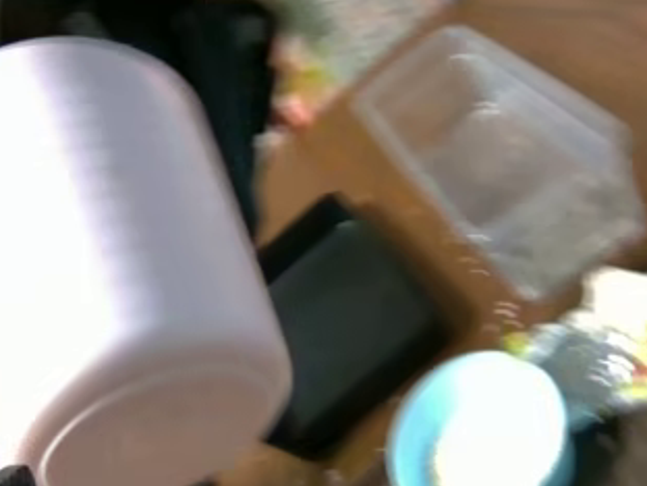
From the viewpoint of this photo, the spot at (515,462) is 42.7 cm away.
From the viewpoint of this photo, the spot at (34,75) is 14.6 cm away.
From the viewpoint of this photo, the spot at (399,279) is 63.6 cm away.
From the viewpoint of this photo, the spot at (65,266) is 12.7 cm away.
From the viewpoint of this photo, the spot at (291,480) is 55.5 cm away.
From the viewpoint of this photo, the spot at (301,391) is 61.6 cm away.
